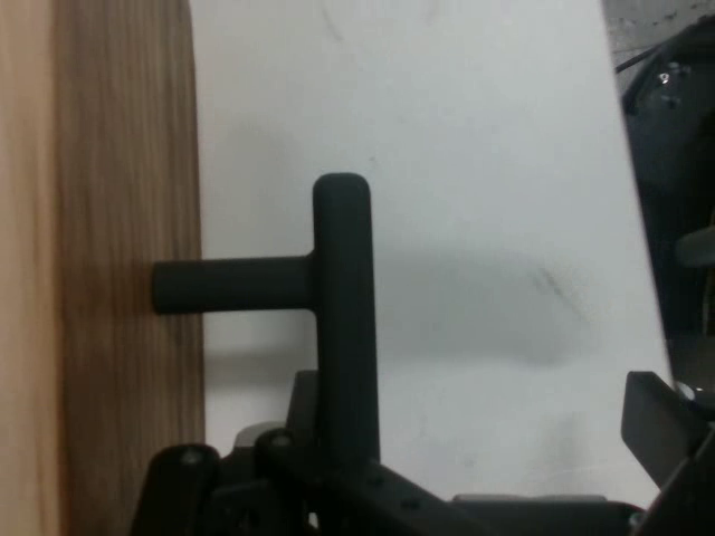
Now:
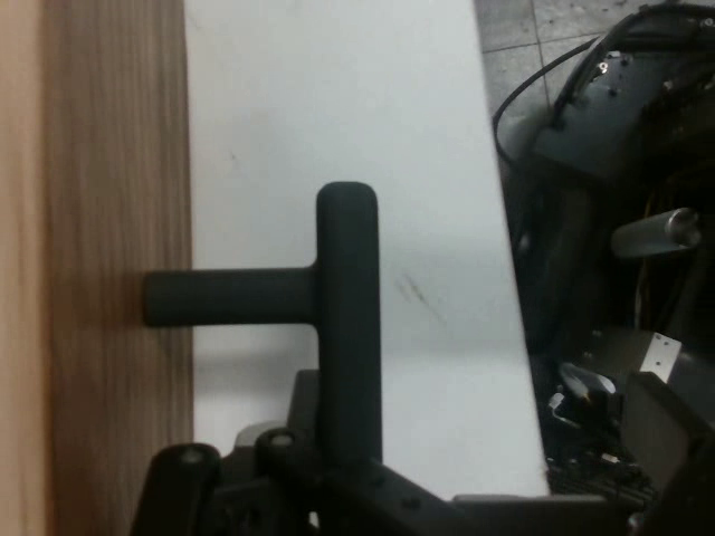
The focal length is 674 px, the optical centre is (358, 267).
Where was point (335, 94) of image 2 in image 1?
[470, 96]
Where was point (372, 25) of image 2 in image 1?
[504, 29]
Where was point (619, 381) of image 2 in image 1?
[698, 387]
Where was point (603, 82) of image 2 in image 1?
[664, 92]
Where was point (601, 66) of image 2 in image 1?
[662, 77]
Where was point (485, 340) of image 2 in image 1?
[622, 331]
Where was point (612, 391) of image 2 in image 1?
[692, 398]
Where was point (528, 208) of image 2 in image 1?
hidden
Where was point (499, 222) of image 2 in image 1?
[633, 216]
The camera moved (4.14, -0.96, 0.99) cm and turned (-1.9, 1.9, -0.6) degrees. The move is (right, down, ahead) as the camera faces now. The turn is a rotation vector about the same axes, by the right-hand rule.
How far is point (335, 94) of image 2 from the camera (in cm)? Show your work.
Same point in image 1: (470, 96)
Lens distortion: small
With the camera's turn undone = (470, 96) rotated by (1.9, -1.9, 0.6) degrees = (450, 74)
Shift in x = 450 - 335 = 115 px
Pixels from centre = 450 - 358 = 92 px
Depth = (focal length * move right - pixels from centre * move ahead) / shift = (674 * 4.14 - 92 * 0.99) / 115 = (2790.36 - 91.08) / 115 = 2699.28 / 115 = 23.5 cm
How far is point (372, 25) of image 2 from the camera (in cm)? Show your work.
Same point in image 1: (504, 29)
Lens distortion: small
With the camera's turn undone = (504, 29) rotated by (1.9, -1.9, 0.6) degrees = (485, 7)
Shift in x = 485 - 372 = 113 px
Pixels from centre = 485 - 358 = 127 px
Depth = (focal length * move right - pixels from centre * move ahead) / shift = (674 * 4.14 - 127 * 0.99) / 113 = (2790.36 - 125.73) / 113 = 2664.63 / 113 = 23.6 cm
